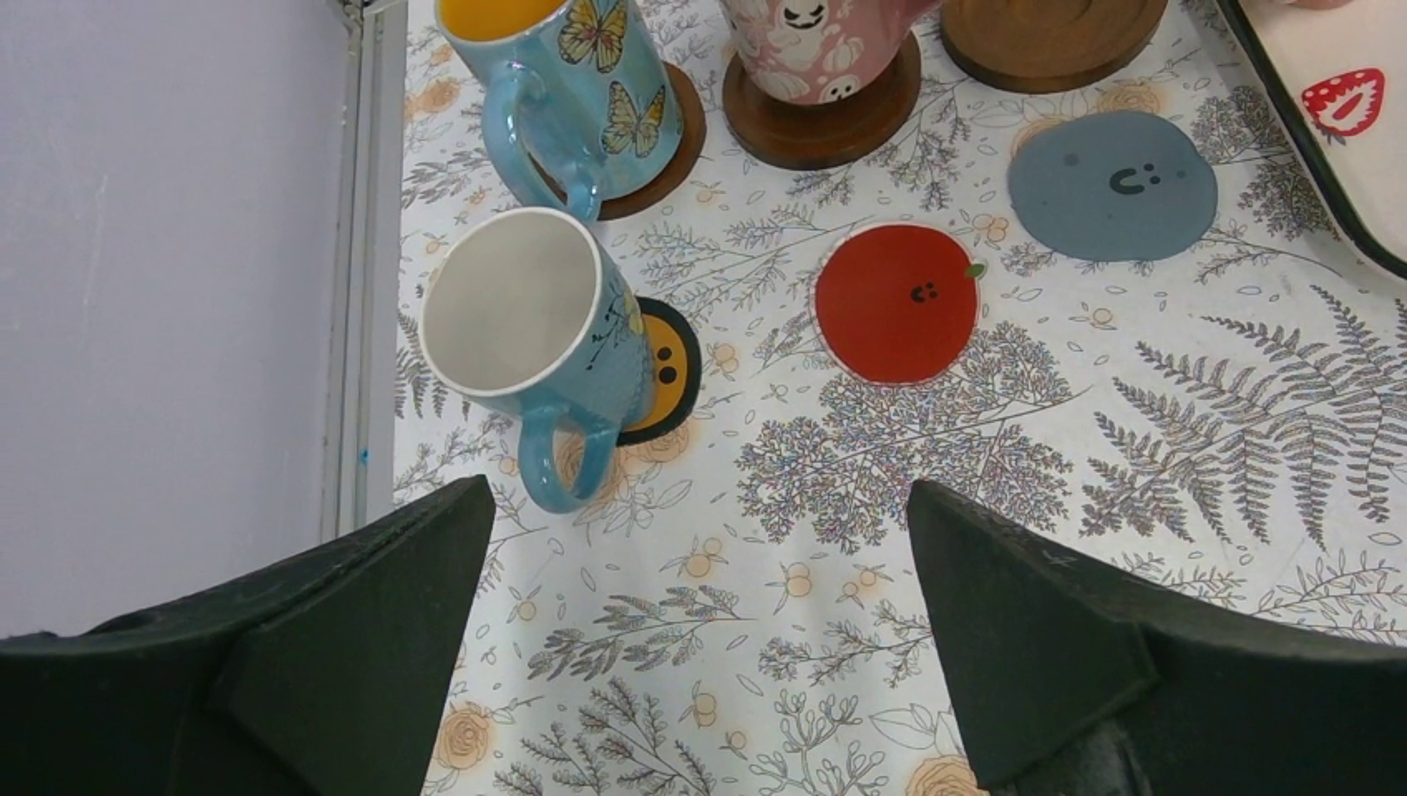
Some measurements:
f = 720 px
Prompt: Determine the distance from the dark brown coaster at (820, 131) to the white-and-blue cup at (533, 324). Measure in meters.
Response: 0.185 meters

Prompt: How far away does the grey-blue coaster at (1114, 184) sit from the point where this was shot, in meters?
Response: 0.336 meters

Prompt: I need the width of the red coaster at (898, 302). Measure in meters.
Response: 0.077 meters

